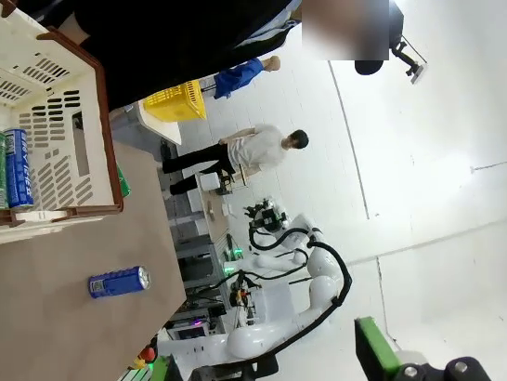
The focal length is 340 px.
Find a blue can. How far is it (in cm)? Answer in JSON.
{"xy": [132, 280], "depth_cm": 70.0}
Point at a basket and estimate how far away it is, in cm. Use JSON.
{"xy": [12, 59], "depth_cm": 34.9}
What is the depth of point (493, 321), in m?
3.008
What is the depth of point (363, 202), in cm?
355.7
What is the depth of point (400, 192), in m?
3.495
